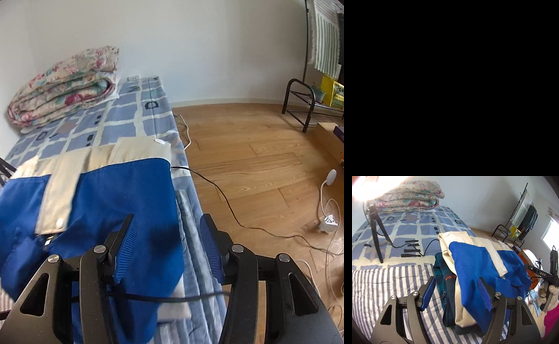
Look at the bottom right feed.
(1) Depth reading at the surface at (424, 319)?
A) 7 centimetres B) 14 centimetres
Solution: B)
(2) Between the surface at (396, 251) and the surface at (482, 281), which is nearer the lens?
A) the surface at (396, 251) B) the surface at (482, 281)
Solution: B)
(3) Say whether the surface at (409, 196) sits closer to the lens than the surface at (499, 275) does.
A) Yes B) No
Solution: B)
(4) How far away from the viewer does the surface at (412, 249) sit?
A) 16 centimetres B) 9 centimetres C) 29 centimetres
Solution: C)
